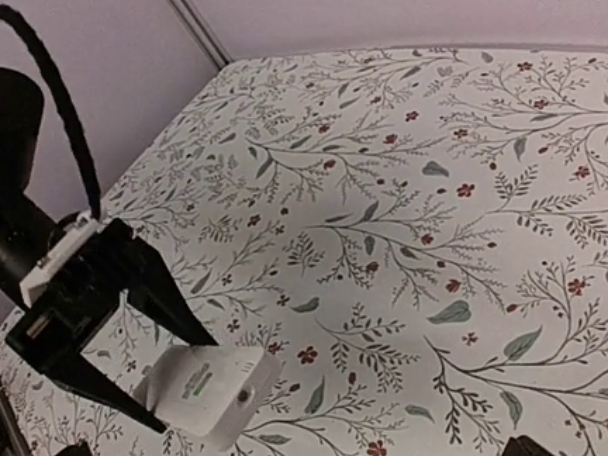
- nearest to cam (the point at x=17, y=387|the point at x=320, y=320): The point at x=320, y=320.
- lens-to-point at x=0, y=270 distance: 0.245 meters.
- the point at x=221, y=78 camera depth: 0.880 meters.
